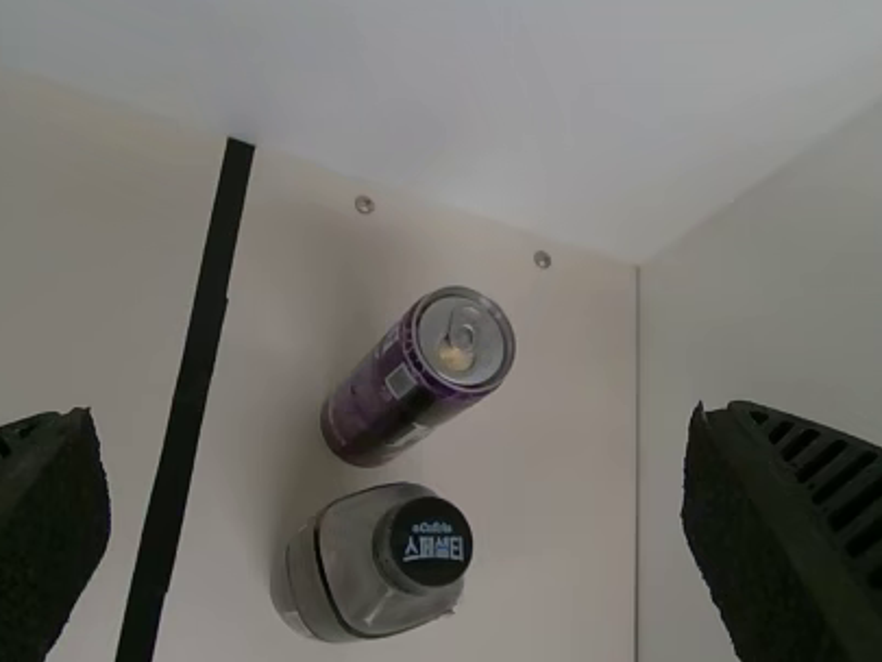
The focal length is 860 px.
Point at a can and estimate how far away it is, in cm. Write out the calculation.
Pixel: (443, 356)
Opposite edges: (379, 342), (451, 414)
Size in the image = sqrt((451 - 379)^2 + (414 - 342)^2) = 102 px
Physical size ≈ 5.1 cm
Depth = focal length * physical size / size in the image = 860 * 5.1 / 102 = 43.0 cm
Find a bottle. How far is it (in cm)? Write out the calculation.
Pixel: (375, 567)
Opposite edges: (349, 498), (394, 632)
Size in the image = sqrt((394 - 349)^2 + (632 - 498)^2) = 141 px
Physical size ≈ 6.2 cm
Depth = focal length * physical size / size in the image = 860 * 6.2 / 141 = 37.8 cm
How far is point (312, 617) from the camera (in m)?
0.410
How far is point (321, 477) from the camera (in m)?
0.514
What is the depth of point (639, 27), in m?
0.456
